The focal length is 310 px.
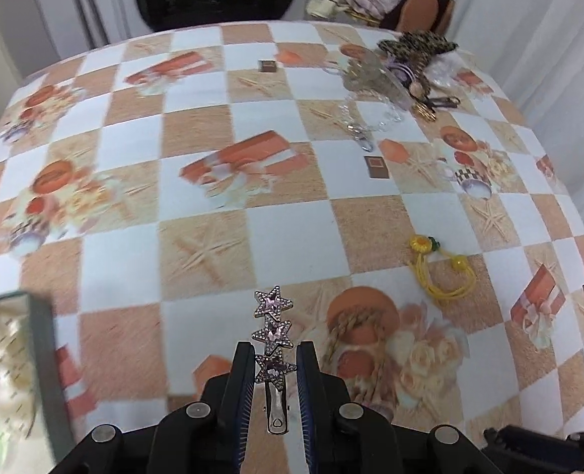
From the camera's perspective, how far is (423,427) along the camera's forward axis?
169mm

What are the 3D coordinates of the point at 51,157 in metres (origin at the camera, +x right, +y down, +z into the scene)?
(-0.241, -0.090, 0.239)

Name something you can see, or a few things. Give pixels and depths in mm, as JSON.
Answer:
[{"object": "open grey jewelry box", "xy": [44, 356], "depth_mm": 144}, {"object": "checkered tablecloth", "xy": [283, 240], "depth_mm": 222}]

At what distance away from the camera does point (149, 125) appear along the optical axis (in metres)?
0.264

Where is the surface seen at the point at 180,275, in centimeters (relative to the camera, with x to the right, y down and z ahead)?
(-7.6, 2.6, 20.1)

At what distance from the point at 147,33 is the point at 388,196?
0.972m

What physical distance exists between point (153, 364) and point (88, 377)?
0.051m

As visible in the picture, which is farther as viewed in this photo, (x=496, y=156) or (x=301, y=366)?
(x=496, y=156)

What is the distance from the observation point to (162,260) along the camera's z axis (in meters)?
0.205

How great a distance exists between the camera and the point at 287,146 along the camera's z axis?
0.265m

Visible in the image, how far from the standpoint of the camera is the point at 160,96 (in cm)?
28.3

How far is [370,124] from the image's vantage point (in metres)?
0.293

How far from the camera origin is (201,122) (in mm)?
270

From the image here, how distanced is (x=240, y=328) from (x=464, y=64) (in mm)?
539

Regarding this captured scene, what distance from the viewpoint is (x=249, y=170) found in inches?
9.78

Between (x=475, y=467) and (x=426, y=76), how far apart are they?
0.419 metres

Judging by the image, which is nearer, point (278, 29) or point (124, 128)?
point (124, 128)

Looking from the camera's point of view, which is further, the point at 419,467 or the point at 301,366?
the point at 301,366
